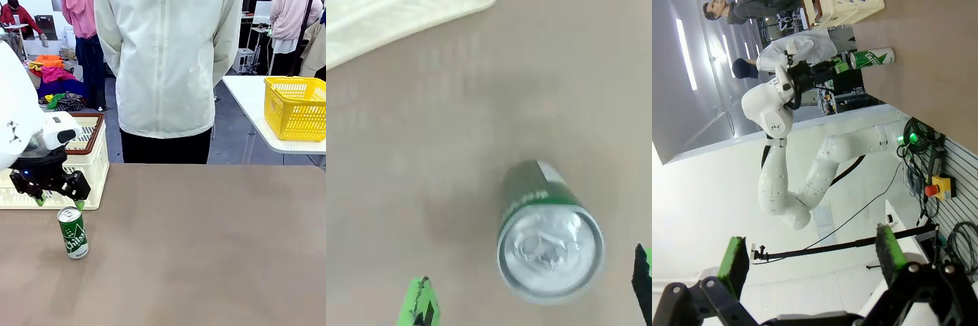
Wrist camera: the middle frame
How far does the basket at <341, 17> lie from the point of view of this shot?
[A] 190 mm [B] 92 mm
[A]
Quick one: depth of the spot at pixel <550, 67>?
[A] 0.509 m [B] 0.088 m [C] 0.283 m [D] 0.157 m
[C]
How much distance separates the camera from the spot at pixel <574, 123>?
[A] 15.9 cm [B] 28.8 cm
[B]
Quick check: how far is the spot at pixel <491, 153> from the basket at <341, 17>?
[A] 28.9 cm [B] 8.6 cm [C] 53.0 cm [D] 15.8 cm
[D]
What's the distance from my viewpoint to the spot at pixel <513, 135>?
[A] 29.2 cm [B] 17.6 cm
[A]
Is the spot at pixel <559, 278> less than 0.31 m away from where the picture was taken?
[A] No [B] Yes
[B]
